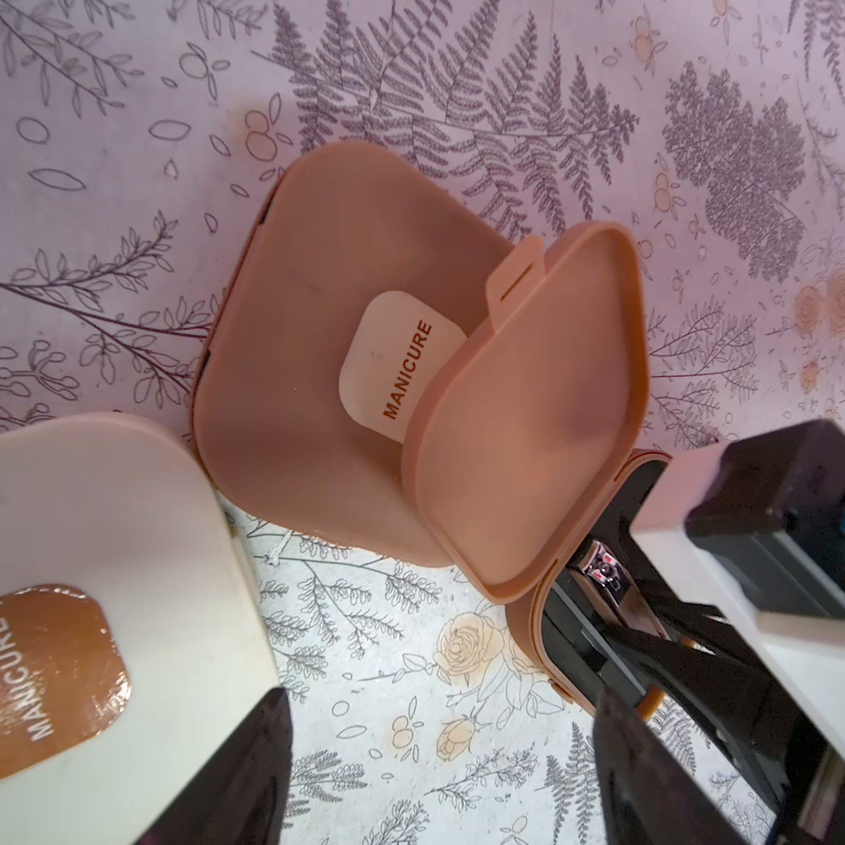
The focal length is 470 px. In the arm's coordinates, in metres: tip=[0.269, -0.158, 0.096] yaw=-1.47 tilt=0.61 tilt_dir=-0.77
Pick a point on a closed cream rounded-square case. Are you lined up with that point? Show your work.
Closed cream rounded-square case: pixel (9, 585)
Where the gripper would land if lowered straight down: (338, 565)
Offset right in the image ≈ -0.082 m
Offset up in the image ≈ 0.018 m (measured in the arm's xy plane; from this camera angle, the point appears below the landing spot)
Image right, in the arm's axes = (cos(yaw), sin(yaw)) = (cos(-1.47), sin(-1.47)) = (0.101, -0.995)
Image up, in the arm's axes = (-sin(yaw), cos(yaw)) = (0.995, 0.101)
Move = offset right × image right + offset up × image up = -0.082 × (0.101, -0.995) + 0.018 × (0.995, 0.101) = (0.010, 0.083) m
New position = tip + move = (0.269, -0.158) + (0.010, 0.083) = (0.279, -0.075) m
Distance to move = √(0.010² + 0.083²) = 0.084 m
Lined up (within 0.02 m)? 0.084 ≥ 0.02, so no
